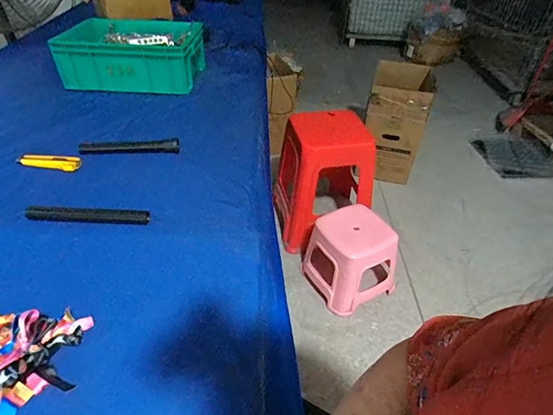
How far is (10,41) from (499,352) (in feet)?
6.487

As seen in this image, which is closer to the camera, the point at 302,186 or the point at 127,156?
the point at 127,156

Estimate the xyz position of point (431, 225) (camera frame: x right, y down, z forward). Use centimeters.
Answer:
(71.5, 8.5, 169.4)

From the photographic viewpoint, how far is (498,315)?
0.300 metres

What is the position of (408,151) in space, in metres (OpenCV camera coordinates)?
(0.726, -0.307, 2.018)

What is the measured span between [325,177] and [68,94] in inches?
44.36

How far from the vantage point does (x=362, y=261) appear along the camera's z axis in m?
1.280

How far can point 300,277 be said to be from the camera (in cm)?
150.3

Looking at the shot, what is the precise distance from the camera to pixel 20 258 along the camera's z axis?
0.642 m

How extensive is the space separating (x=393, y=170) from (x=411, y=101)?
0.322 m

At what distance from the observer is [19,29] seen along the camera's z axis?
1.520 m

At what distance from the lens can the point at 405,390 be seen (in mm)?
360

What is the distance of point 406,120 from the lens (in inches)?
70.13

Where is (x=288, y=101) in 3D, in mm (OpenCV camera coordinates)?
(60, -510, 1766)

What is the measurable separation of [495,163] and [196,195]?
1.943 m

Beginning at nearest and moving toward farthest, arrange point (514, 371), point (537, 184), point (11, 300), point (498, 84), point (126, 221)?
point (514, 371), point (11, 300), point (126, 221), point (537, 184), point (498, 84)

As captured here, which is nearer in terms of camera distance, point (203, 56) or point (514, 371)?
point (514, 371)

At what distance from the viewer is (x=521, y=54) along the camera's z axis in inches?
89.27

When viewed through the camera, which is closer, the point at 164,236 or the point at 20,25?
the point at 164,236

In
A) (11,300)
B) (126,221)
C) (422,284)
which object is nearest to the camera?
(11,300)

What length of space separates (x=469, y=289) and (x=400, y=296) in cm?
28.3

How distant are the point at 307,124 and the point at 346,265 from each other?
1.794 ft

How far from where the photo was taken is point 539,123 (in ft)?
7.754
